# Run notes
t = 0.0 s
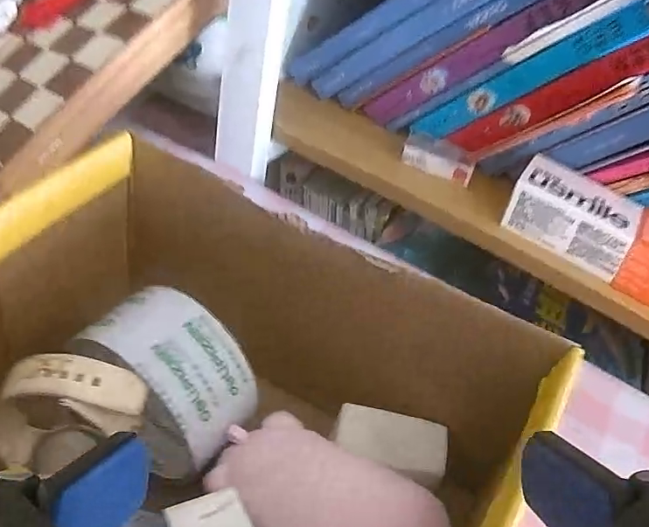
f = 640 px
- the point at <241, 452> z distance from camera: 26.4 centimetres
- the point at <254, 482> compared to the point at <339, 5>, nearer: the point at <254, 482>
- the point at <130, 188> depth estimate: 32.3 centimetres
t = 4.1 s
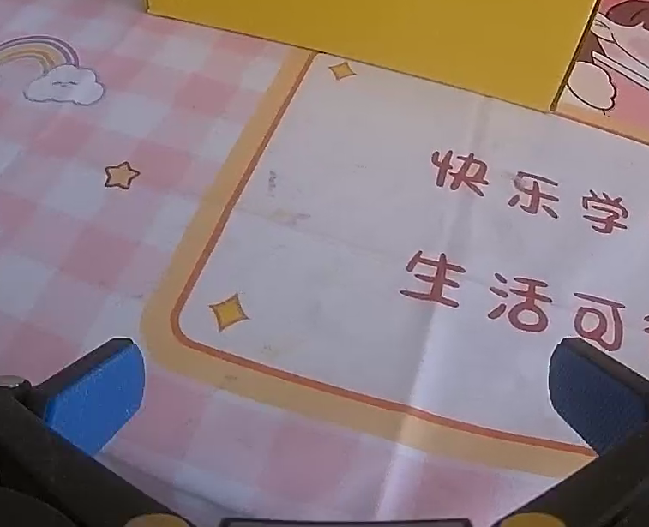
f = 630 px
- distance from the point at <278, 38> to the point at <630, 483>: 31.2 centimetres
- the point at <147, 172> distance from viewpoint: 27.5 centimetres
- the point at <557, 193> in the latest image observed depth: 29.2 centimetres
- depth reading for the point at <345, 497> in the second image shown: 20.3 centimetres
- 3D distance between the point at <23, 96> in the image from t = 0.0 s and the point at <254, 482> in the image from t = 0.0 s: 32.8 centimetres
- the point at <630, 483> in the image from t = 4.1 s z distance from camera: 6.5 centimetres
